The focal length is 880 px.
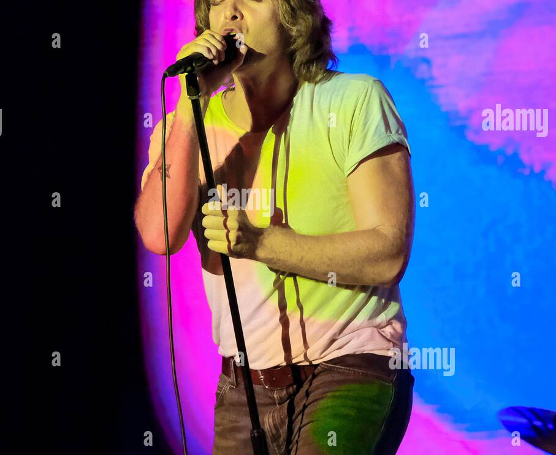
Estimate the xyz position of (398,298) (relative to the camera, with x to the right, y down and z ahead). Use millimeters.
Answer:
(308, 182, 2259)

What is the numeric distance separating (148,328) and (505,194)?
118 centimetres

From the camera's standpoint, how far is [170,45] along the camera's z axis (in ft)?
9.01

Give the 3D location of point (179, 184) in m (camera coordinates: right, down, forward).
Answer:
(-0.26, -0.11, 2.28)

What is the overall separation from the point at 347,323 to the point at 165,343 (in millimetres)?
781

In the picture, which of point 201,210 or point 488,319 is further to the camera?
point 488,319

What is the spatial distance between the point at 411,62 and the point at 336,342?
3.25 feet

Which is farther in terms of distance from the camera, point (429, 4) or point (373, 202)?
point (429, 4)

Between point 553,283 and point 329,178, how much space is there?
35.1 inches

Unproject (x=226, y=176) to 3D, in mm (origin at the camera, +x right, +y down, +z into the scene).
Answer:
(-141, -141, 2399)

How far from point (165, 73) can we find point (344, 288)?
69 cm

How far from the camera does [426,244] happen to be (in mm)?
2701

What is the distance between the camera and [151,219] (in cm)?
237

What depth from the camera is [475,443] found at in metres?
2.69

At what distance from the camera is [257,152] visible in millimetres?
2377

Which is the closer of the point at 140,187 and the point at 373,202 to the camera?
the point at 373,202

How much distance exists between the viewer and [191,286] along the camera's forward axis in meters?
2.74

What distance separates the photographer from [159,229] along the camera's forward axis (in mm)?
2364

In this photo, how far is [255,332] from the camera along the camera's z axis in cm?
228

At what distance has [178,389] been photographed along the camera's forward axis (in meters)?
2.74

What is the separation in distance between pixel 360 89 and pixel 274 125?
10.3 inches
